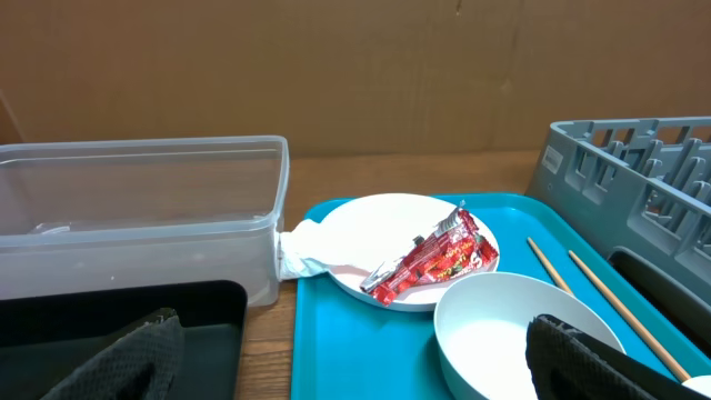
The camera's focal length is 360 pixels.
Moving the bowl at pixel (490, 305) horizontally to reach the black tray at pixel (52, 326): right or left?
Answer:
left
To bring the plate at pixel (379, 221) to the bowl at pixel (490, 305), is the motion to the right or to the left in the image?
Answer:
right
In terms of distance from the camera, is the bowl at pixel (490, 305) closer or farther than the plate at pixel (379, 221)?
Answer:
closer
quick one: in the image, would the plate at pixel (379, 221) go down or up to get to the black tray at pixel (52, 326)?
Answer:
down
